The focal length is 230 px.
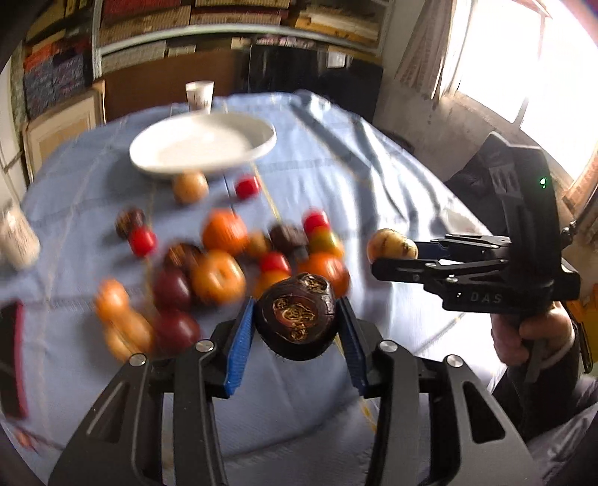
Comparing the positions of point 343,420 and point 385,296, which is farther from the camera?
point 385,296

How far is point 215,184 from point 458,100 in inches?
63.20

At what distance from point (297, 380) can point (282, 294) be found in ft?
0.277

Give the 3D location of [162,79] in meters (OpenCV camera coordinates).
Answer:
(-0.742, -0.926, 0.861)

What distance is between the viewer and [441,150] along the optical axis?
1201 mm

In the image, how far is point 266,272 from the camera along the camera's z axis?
0.202m

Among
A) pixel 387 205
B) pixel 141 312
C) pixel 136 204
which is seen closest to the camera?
pixel 141 312

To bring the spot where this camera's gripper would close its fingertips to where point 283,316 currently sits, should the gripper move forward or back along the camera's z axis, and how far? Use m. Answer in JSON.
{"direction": "back", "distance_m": 0.018}

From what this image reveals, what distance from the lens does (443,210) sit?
1.047 ft

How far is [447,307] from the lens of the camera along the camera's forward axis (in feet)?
0.370

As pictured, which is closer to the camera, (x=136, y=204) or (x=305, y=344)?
(x=305, y=344)

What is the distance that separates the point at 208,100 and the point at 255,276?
0.487 m

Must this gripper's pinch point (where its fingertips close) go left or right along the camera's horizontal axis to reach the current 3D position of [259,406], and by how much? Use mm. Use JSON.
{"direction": "left", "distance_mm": 26}

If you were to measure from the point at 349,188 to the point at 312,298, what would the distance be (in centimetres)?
26.6

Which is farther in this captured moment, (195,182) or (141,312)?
(195,182)

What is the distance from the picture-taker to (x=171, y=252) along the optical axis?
19.8 centimetres

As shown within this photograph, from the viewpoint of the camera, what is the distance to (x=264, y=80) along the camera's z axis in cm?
106.2

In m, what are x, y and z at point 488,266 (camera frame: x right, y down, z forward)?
(0.133, 0.014, 0.116)

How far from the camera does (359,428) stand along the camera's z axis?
0.401ft

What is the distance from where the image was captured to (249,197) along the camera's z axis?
0.280 m

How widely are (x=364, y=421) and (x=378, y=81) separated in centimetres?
184.3

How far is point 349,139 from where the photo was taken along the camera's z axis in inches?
18.80

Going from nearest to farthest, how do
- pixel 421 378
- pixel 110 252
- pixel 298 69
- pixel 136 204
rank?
pixel 421 378 → pixel 110 252 → pixel 136 204 → pixel 298 69

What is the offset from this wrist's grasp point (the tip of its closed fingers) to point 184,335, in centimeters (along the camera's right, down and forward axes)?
(-7.9, 2.9, 1.1)

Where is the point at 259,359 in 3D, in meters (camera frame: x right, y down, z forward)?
(-0.028, 0.089, 0.164)

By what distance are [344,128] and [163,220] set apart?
473 millimetres

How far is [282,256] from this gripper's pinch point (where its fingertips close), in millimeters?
91
